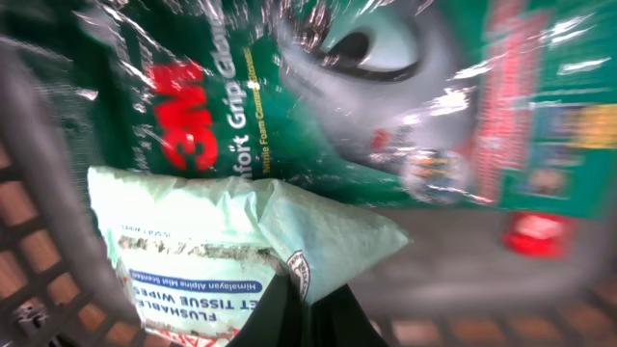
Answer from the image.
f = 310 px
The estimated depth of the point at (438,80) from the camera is 0.139 metres.
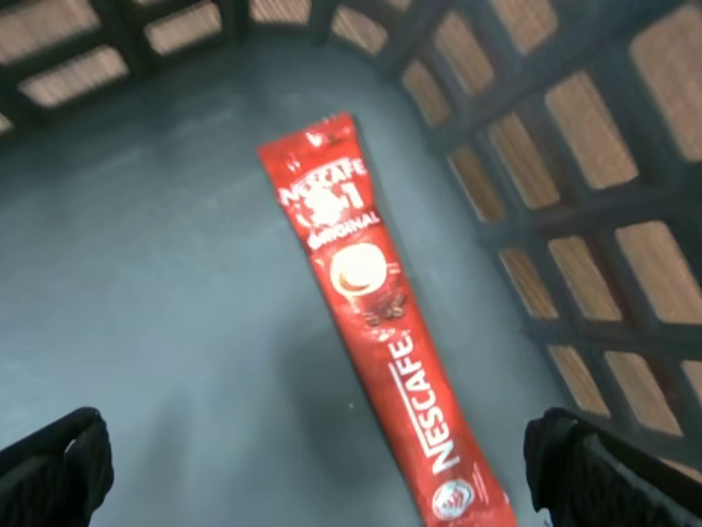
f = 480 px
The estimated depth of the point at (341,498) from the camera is 0.160 metres.
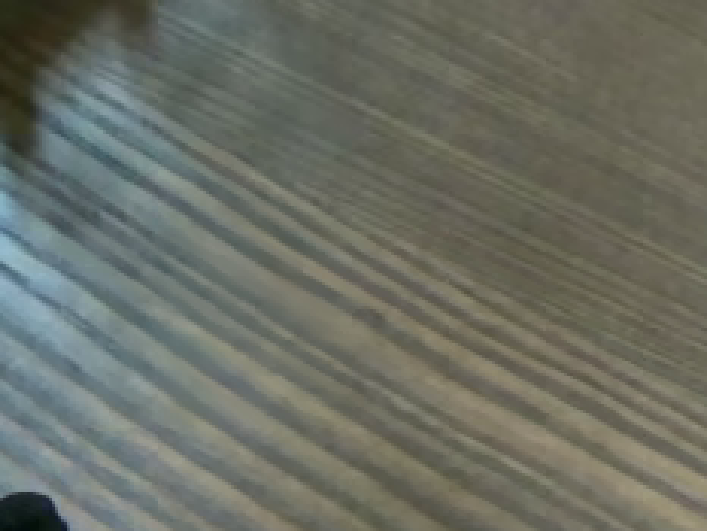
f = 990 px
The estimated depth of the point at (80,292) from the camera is 0.205 metres.
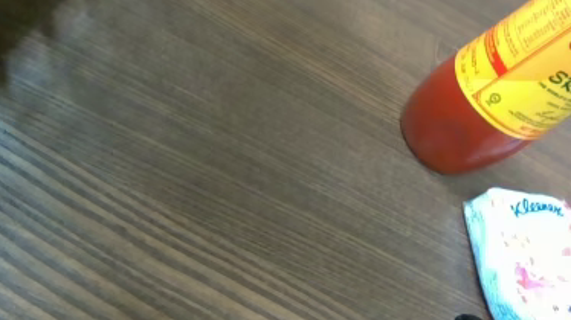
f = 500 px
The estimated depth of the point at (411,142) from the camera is 0.300 metres.
